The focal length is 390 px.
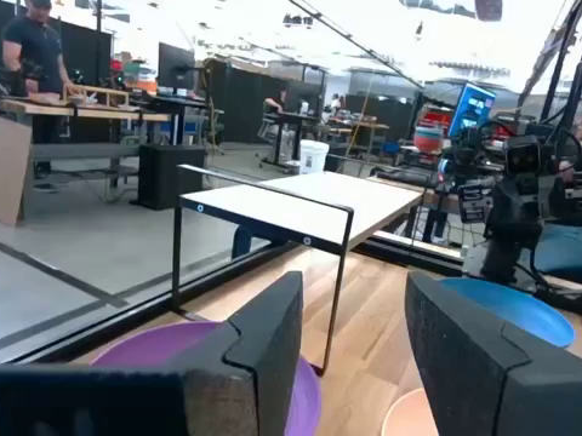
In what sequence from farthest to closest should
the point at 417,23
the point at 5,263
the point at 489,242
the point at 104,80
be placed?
the point at 417,23
the point at 104,80
the point at 5,263
the point at 489,242

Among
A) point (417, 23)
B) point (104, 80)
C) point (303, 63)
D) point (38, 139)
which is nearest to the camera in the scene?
point (38, 139)

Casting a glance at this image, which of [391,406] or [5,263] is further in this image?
[5,263]

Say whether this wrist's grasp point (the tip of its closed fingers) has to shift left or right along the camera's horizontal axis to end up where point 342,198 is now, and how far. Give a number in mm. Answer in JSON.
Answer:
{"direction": "right", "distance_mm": 54}

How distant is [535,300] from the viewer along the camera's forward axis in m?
0.575

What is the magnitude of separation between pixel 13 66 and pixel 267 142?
108.51 inches

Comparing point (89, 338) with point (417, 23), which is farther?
point (417, 23)

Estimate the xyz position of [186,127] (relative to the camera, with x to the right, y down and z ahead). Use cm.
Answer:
(-115.7, -100.7, 449.1)

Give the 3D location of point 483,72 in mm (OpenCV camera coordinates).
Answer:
(2196, -1672, 4306)

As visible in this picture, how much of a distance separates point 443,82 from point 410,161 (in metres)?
2.720

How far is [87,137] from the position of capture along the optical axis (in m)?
3.676

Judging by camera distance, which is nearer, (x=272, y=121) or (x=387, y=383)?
(x=387, y=383)

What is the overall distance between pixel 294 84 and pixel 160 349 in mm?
5007

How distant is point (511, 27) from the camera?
411.0 centimetres

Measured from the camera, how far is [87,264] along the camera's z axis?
258.4cm

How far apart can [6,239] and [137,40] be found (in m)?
2.682

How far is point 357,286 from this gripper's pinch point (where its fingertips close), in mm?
534

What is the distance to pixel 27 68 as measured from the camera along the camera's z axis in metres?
3.178

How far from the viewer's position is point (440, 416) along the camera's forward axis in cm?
8.0

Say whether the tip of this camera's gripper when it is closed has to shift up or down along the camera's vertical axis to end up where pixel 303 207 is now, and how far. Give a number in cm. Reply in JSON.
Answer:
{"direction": "up", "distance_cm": 3.2}

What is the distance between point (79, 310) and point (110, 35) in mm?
3309

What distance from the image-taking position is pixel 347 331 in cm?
49.1

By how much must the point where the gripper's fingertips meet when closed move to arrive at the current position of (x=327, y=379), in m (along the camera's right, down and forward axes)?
(0.019, 0.145, 0.289)

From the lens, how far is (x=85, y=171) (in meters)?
3.912

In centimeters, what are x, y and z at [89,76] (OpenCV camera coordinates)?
(-194.2, -136.7, 395.6)

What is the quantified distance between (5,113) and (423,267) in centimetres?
363.7

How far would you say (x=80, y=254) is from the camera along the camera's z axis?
270.9 cm
